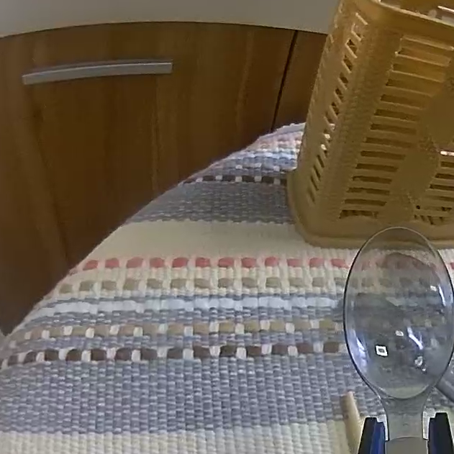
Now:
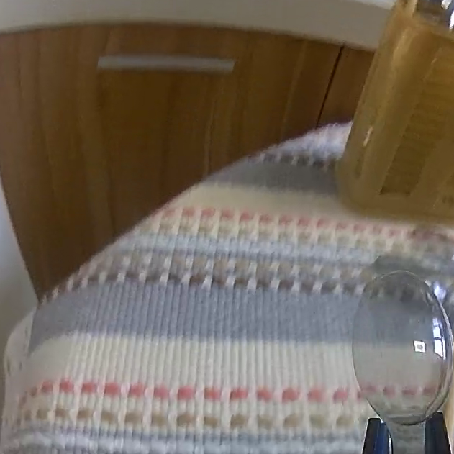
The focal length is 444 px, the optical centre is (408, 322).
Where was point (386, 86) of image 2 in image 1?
[336, 87]
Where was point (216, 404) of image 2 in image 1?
out of view
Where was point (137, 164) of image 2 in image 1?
[80, 183]
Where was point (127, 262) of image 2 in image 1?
[46, 336]
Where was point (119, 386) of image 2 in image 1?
out of view
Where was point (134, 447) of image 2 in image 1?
out of view
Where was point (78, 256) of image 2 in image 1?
[33, 283]
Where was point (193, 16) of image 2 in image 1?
[121, 15]
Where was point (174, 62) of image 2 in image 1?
[105, 69]
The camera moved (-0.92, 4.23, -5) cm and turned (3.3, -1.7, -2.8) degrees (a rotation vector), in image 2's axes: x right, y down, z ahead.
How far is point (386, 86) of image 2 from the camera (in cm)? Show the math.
Same point in image 1: (336, 87)
Lens distortion: too large to triangulate
Estimated depth ≈ 24.0 cm
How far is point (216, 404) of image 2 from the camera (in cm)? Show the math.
Same point in image 1: out of view, so can't triangulate
Estimated depth ≈ 19.4 cm
